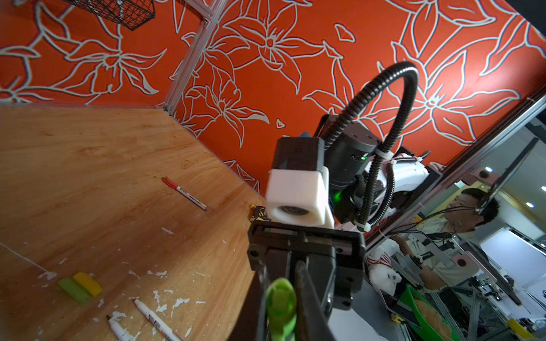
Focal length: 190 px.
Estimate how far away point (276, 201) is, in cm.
11.1
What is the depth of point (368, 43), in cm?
65.0
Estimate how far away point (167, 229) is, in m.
0.431
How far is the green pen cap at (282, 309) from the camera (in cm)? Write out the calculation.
True size ≈ 1.1 cm
Edge pixels: (266, 309), (296, 309)
Size in the image = 296 − 266 = 30 px
Distance from the camera = focal length × true size ÷ size in the image = 190 × 1.1 ÷ 30 = 7.0 cm
